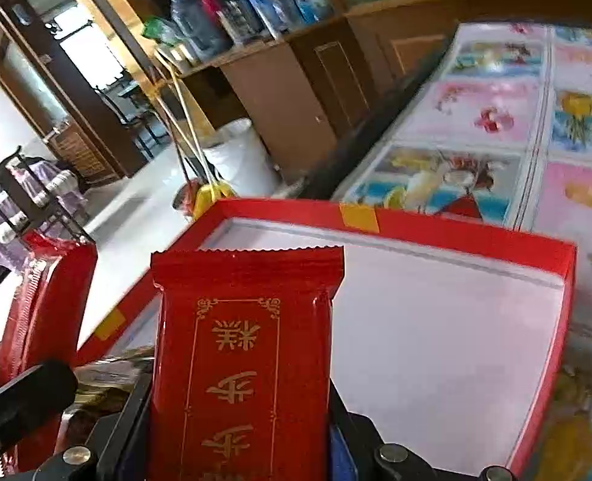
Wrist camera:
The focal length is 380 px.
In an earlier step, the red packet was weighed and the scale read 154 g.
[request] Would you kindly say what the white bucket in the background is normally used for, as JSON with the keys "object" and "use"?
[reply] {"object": "white bucket", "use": "holding or carrying water or other things"}
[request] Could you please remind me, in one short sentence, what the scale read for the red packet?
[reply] The scale read 154 g for the red packet.
[request] the depth at the point at column 15, row 96? Answer in inches. Leave out the unit.
[reply] 141.0
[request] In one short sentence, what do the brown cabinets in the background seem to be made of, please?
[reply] The brown cabinets seem to be made of wood.
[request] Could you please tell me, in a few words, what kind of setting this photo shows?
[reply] An indoor room, probably in a home
